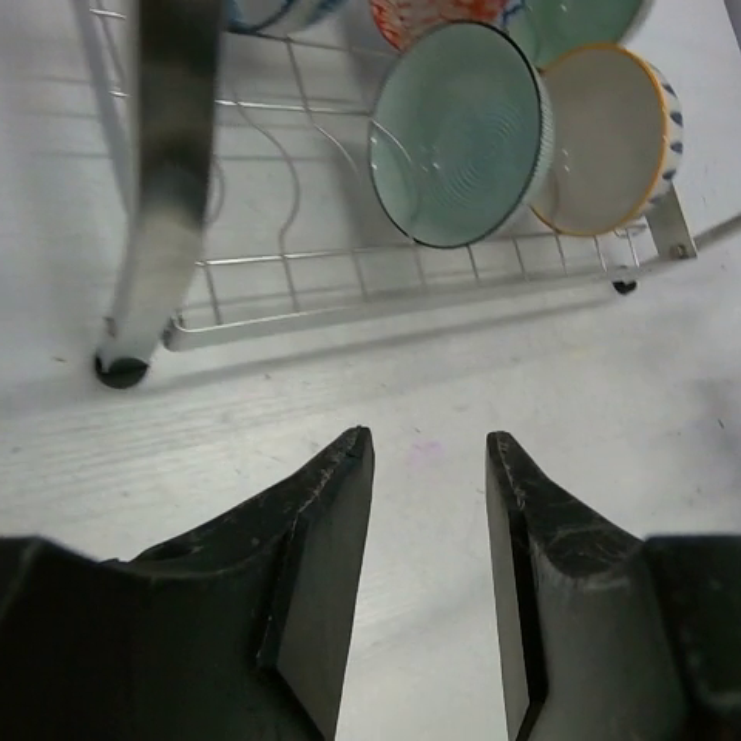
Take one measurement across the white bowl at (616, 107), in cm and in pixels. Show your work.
Real span ≈ 10.4 cm
Opposite edges: (603, 233), (618, 46)
Apparent span = sqrt((618 - 603)^2 + (233 - 46)^2) = 188 px
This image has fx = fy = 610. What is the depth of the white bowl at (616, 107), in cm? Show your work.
Depth = focal length * real span / apparent span = 610 * 10.4 / 188 = 33.7 cm
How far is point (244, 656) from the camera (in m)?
0.07
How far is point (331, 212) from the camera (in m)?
0.37
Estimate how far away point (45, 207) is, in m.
0.28
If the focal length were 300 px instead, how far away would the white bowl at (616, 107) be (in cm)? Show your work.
Depth = focal length * real span / apparent span = 300 * 10.4 / 188 = 16.6 cm
